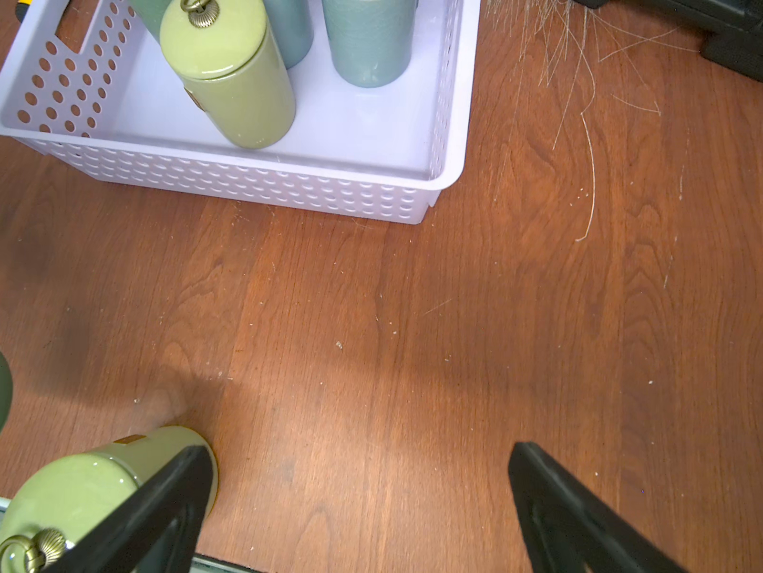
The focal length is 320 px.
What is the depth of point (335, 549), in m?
0.23
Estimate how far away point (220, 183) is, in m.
0.25
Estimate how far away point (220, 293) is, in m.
0.27
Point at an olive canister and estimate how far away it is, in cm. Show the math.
Location: (220, 50)
Endpoints: (184, 85), (279, 53)
Span in the image = √((279 − 184)² + (85 − 53)²) = 100 px
Real span ≈ 7.2 cm
Distance = focal length × real span ÷ span in the image = 320 × 7.2 ÷ 100 = 23.0 cm
